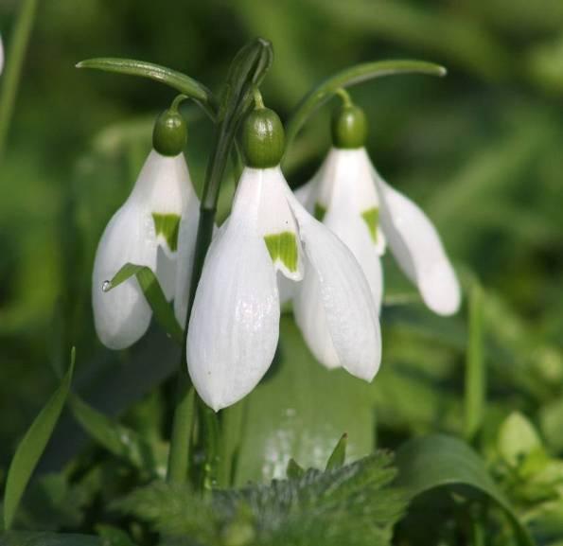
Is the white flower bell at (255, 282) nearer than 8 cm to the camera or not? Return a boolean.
false
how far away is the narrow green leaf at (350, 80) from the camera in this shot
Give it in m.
~0.187 m
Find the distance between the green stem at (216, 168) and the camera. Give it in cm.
~17.5 cm
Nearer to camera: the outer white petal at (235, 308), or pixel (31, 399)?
the outer white petal at (235, 308)
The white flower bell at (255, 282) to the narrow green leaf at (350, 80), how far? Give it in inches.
~1.3 in
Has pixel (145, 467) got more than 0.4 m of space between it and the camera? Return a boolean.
false
